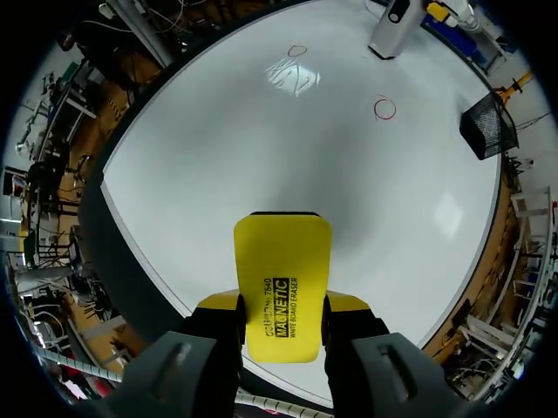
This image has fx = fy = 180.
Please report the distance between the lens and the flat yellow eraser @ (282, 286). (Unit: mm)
The camera is 89 millimetres from the flat yellow eraser @ (282, 286).
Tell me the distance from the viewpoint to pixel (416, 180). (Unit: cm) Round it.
About 17 centimetres from the camera.
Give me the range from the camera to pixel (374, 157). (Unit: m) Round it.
Around 0.18 metres.
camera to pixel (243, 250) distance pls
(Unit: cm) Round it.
About 9 centimetres from the camera.
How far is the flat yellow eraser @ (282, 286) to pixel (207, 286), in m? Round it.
Straight line: 0.13 metres.
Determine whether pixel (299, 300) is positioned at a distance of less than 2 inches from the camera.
no
